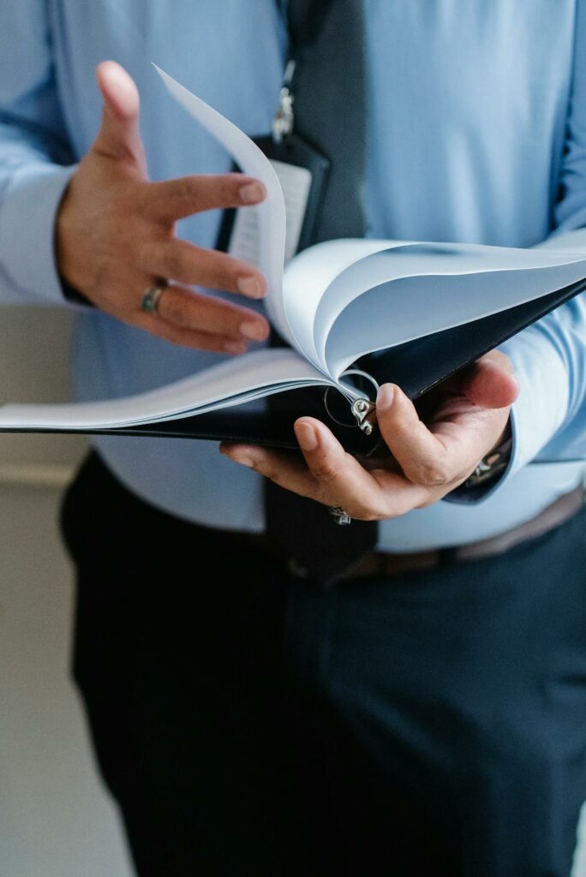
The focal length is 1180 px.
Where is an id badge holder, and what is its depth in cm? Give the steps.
Pixel: (295, 193)
Endpoints: (243, 259), (315, 149)
Size in the image = √((315 − 243)² + (259 − 149)²) = 131 px
Real size ≈ 8.2 cm
Depth = focal length × real size / size in the image = 1180 × 8.2 / 131 = 73.9 cm
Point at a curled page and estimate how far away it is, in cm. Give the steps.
Pixel: (264, 209)
Endpoints: (156, 67), (295, 345)
Size in the image = √((295 − 156)² + (345 − 67)²) = 311 px
Real size ≈ 15.8 cm
Depth = focal length × real size / size in the image = 1180 × 15.8 / 311 = 59.9 cm
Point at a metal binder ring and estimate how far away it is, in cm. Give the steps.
Pixel: (330, 389)
Endpoints: (332, 420), (362, 371)
Size in the image = √((362 − 332)² + (420 − 371)²) = 57 px
Real size ≈ 3.0 cm
Depth = focal length × real size / size in the image = 1180 × 3.0 / 57 = 62.1 cm
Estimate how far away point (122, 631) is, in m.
0.92
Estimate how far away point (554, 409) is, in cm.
70.4
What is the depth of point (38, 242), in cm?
77.4
